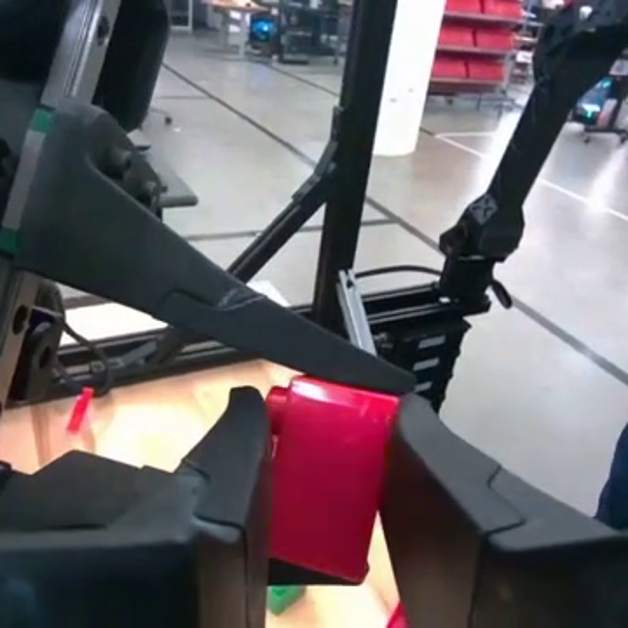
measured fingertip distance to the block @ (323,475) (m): 0.016
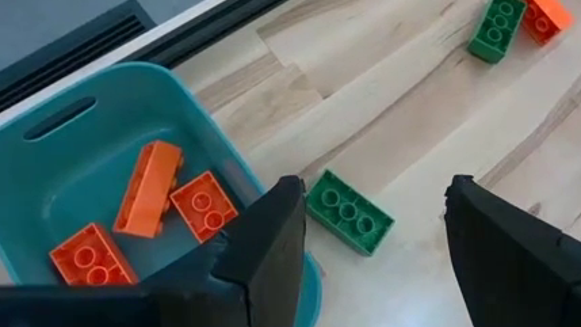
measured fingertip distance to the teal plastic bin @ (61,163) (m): 0.283
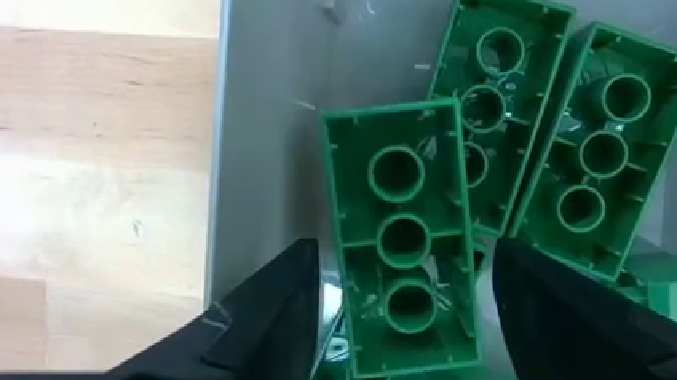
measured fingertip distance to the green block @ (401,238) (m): 0.010
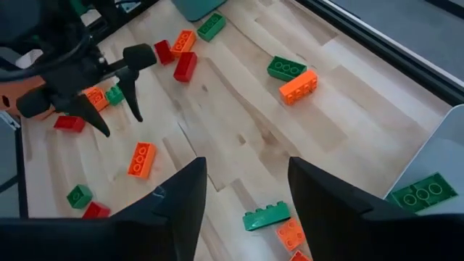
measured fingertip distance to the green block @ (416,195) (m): 0.285
